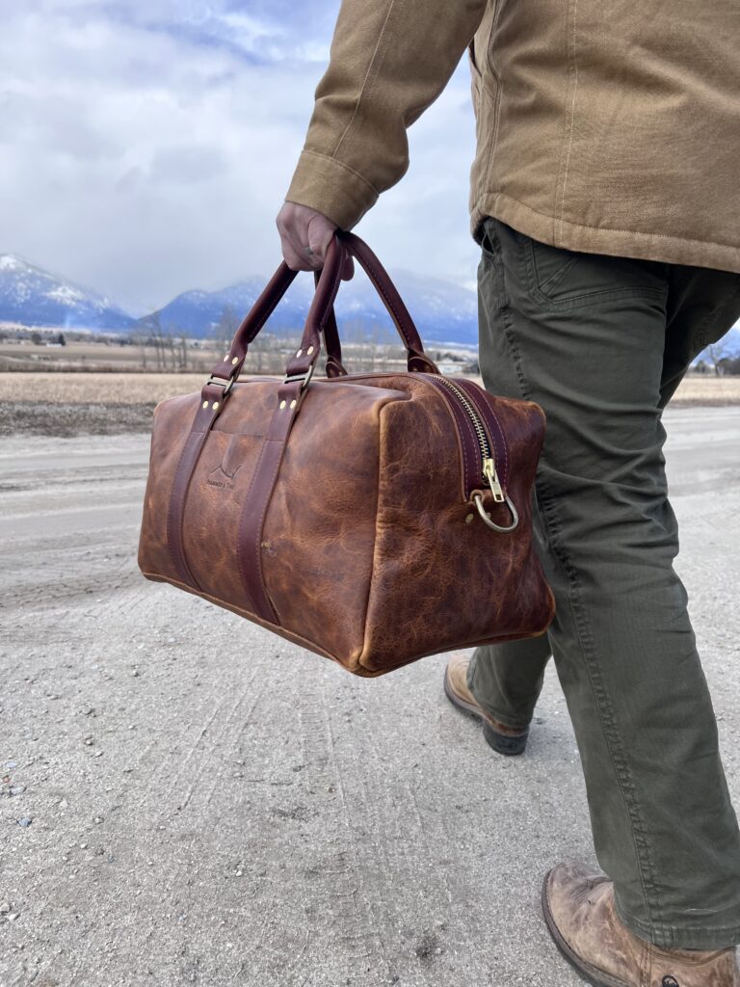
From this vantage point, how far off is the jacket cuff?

Around 95.9 cm.

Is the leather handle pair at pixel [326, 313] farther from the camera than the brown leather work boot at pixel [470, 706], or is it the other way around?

The brown leather work boot.

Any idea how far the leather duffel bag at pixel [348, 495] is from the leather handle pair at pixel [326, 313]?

Around 25.9 cm.

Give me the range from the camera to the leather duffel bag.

Around 89.3 cm.

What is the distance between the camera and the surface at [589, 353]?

Around 91.7 cm.

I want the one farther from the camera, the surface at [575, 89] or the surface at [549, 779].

The surface at [549, 779].

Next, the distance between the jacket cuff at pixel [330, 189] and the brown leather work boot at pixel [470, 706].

Around 84.5 cm.

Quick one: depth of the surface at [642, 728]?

Around 90.6 cm.

